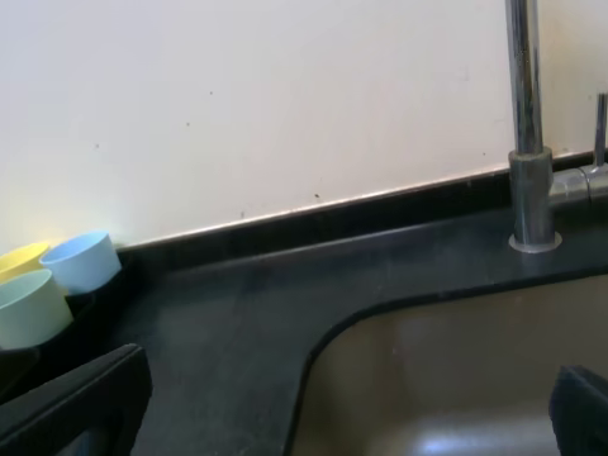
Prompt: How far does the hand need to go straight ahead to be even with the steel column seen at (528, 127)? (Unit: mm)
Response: About 285 millimetres along the axis.

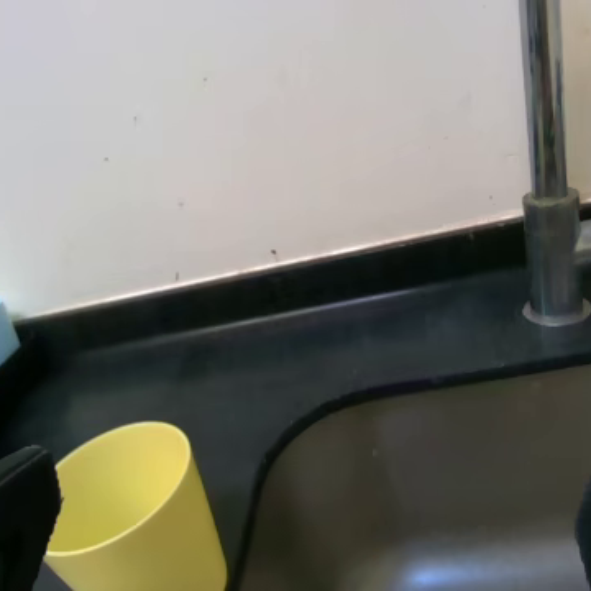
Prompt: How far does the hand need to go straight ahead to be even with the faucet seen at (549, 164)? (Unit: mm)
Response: About 285 millimetres along the axis.

